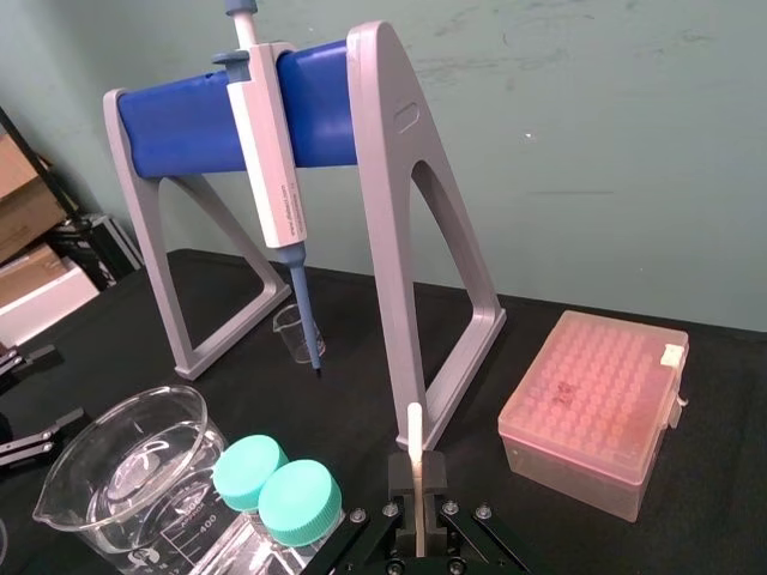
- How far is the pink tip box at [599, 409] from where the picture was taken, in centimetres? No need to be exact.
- About 28 cm
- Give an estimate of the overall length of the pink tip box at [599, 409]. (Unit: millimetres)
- About 124 mm
